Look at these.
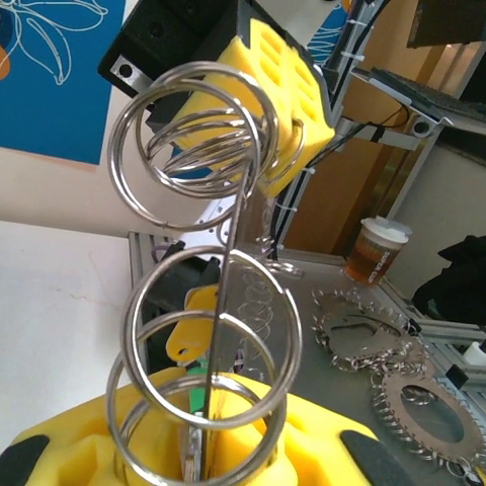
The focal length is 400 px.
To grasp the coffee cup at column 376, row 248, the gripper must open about 8 cm.
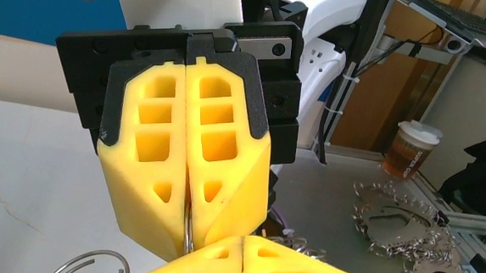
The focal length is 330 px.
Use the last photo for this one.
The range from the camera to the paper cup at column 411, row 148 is 77 cm.
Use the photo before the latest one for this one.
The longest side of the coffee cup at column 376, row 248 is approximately 13 cm.
